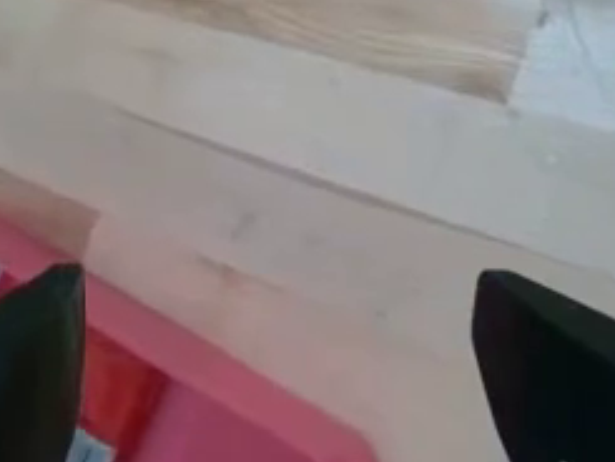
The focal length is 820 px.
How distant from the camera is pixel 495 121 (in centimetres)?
28.6

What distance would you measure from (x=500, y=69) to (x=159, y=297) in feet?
0.52

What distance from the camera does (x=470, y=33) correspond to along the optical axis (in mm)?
291

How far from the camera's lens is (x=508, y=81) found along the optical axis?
0.28m

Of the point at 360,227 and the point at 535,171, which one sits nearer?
the point at 535,171

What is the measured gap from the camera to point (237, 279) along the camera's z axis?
0.32 metres

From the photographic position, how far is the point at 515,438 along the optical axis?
0.10m

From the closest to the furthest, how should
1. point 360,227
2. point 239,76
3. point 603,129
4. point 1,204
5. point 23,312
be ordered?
point 23,312
point 603,129
point 360,227
point 239,76
point 1,204

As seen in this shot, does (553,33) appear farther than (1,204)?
No

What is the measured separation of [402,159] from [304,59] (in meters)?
0.06

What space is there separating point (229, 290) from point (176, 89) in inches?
3.38

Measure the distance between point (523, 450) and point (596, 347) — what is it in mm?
20

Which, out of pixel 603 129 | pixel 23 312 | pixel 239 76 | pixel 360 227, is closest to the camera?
pixel 23 312

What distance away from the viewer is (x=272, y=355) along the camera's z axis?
31.2cm

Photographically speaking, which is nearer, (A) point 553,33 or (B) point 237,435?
(A) point 553,33

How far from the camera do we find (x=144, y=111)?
337 mm

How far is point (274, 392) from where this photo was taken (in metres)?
0.29

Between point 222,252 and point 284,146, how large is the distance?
0.05 meters

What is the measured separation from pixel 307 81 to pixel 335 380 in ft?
0.36

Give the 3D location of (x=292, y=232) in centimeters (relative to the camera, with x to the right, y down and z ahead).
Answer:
(-0.7, 0.0, 31.1)

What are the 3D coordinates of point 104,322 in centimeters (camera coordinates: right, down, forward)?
(-7.2, 3.2, 28.3)

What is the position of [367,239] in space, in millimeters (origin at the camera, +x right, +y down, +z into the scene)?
(21, 3, 300)

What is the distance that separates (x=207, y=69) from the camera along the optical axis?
12.91 inches
